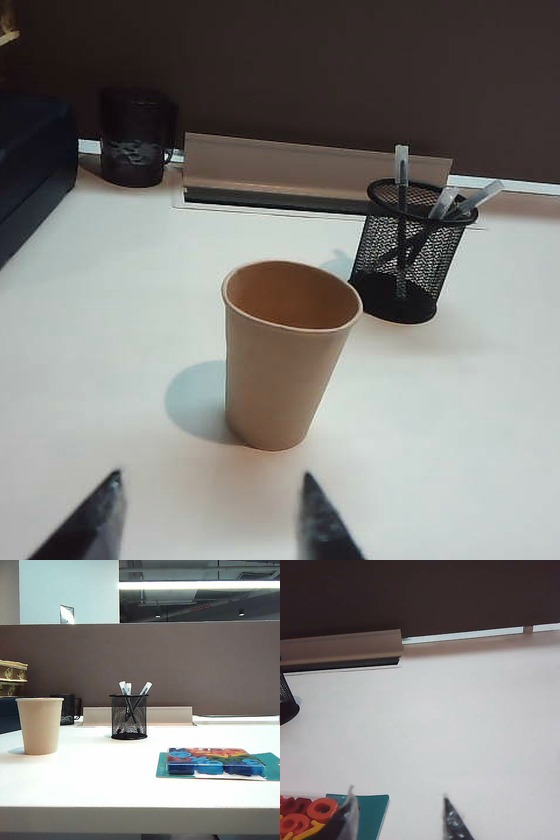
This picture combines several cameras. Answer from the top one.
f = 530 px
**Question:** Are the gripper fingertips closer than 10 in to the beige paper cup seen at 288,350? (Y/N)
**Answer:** Y

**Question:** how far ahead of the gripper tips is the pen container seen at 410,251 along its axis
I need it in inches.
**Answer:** 12.5 in or so.

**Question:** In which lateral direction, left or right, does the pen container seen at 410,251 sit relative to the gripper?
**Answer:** For the pen container seen at 410,251, it's right.

